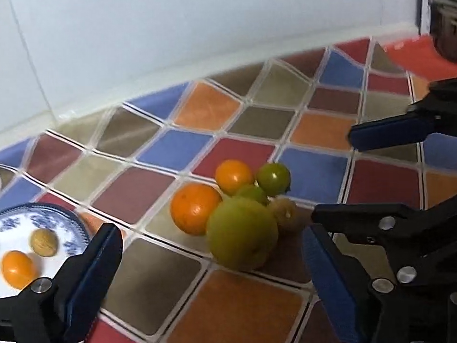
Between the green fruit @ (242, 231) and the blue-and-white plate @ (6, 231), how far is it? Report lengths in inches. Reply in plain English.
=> Roughly 10.0 inches in a straight line.
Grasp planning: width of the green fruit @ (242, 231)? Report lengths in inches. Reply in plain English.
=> About 1.8 inches.
